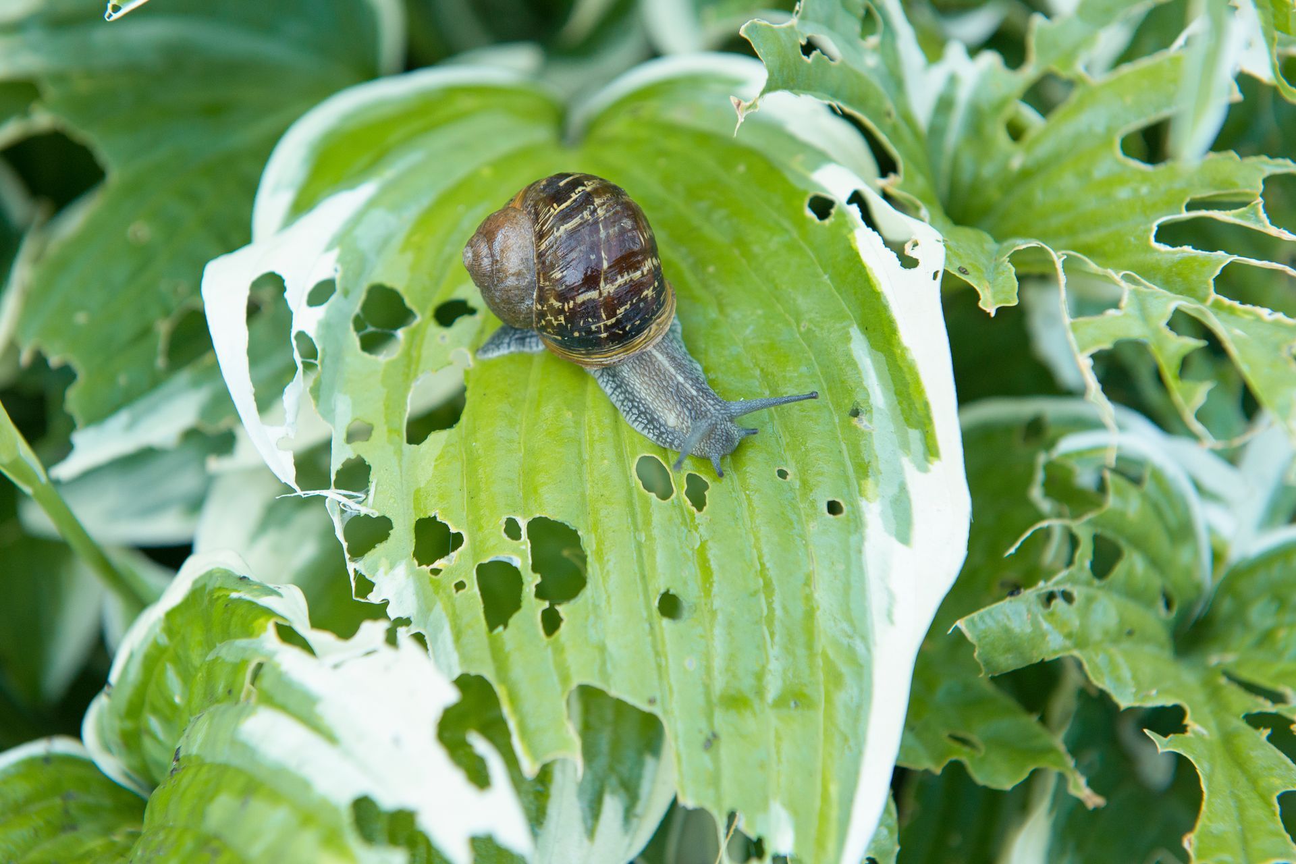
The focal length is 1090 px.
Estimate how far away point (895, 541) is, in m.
0.14
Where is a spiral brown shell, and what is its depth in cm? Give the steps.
Location: (594, 270)
Edges: (564, 174), (622, 359)
Span in the image = sqrt((622 - 564)^2 + (359 - 174)^2) = 194 px
Actual span: about 2.9 cm
Depth = focal length * actual span / span in the image = 1090 * 2.9 / 194 = 16.3 cm
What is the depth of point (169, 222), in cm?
20.5
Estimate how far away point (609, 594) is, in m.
0.15
